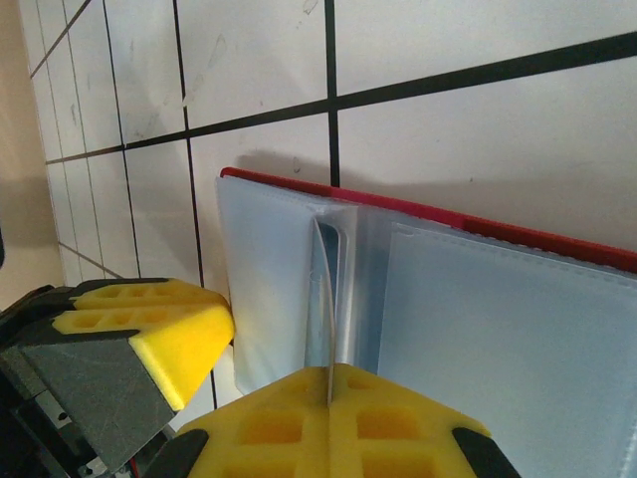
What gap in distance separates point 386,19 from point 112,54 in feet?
0.722

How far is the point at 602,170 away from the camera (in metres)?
0.071

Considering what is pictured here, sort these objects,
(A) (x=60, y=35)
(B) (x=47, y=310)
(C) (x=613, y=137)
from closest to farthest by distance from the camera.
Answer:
(C) (x=613, y=137)
(B) (x=47, y=310)
(A) (x=60, y=35)

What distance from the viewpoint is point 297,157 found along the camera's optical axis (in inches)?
5.24

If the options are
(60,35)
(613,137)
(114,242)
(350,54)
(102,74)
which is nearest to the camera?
(613,137)

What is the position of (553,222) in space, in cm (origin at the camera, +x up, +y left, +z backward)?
(0.4, -4.7, -7.8)

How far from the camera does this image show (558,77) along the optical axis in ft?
0.242

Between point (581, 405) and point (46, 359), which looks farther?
point (46, 359)

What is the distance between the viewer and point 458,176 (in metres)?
0.092

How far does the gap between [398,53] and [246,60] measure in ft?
0.228

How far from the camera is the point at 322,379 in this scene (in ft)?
0.266

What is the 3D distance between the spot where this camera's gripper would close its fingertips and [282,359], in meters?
0.048

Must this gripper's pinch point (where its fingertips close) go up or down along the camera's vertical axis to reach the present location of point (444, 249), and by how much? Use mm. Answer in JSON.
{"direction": "up", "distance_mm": 33}

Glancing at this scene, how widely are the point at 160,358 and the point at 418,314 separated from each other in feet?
0.304

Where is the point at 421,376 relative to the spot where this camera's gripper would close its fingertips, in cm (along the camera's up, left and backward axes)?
(0.1, -2.4, -0.6)

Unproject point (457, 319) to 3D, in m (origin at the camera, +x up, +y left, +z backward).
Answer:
(-0.017, -0.031, -0.089)

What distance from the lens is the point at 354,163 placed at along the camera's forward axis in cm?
11.5

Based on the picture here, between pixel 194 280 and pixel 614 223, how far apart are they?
186 millimetres

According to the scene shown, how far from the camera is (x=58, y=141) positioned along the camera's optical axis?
16.16 inches

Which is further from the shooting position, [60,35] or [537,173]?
[60,35]

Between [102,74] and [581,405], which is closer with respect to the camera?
[581,405]

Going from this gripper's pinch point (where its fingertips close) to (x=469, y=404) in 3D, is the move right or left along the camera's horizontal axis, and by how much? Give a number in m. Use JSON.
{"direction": "right", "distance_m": 0.033}

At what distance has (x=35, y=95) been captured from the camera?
460mm

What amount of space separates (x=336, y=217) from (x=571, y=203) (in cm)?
5.5

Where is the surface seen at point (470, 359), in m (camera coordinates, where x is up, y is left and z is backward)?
(-0.026, -0.034, -0.088)

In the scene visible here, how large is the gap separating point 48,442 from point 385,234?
0.477ft

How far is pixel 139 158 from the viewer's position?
0.243 meters
